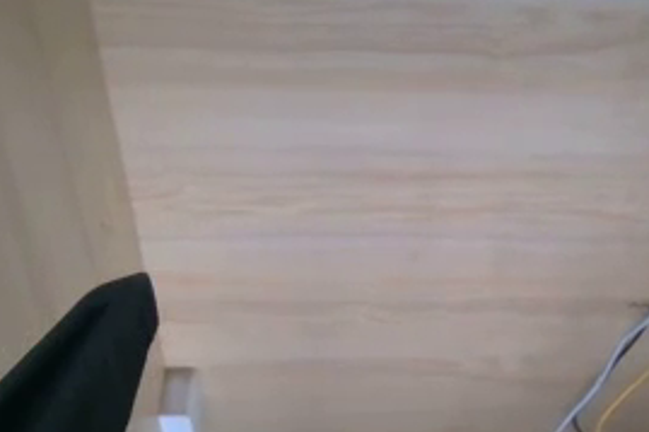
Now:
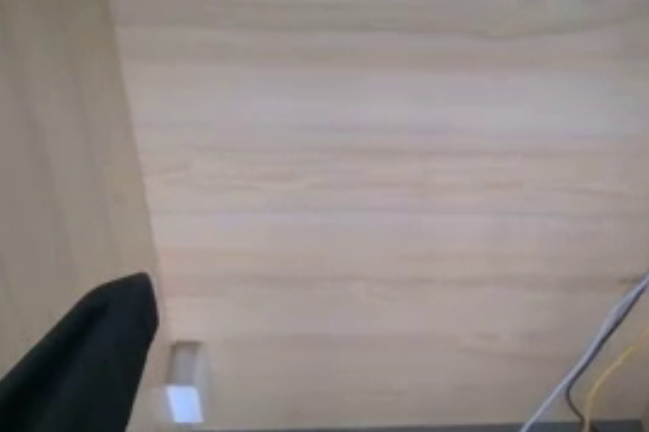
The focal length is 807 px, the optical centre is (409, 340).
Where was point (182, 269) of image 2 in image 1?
[174, 295]
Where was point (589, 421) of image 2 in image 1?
out of view
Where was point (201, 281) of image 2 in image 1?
[194, 307]
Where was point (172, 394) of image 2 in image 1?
[164, 423]
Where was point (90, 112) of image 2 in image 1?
[72, 143]
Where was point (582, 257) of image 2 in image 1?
[591, 281]
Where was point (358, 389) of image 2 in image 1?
[358, 415]
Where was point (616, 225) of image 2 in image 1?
[626, 249]
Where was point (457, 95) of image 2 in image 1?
[460, 117]
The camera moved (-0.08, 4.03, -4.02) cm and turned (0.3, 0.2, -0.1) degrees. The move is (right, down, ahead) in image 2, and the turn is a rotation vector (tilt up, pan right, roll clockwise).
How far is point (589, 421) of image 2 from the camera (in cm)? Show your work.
Same point in image 1: out of view, so can't triangulate
Estimated depth: about 131.1 cm
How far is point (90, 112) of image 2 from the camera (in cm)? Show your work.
Same point in image 1: (72, 143)
Lens distortion: small
Corrected for the turn = (72, 143) rotated by (-0.3, -0.2, 0.1) degrees = (69, 147)
Shift in y = 147 - 112 = 35 px
Pixels from centre = 147 - 340 = -193 px
Depth = (focal length * move down - pixels from centre * move ahead) / shift = (807 * 4.03 - (-193) * (-4.02)) / 35 = (3252.21 - 775.86) / 35 = 2476.35 / 35 = 70.8 cm
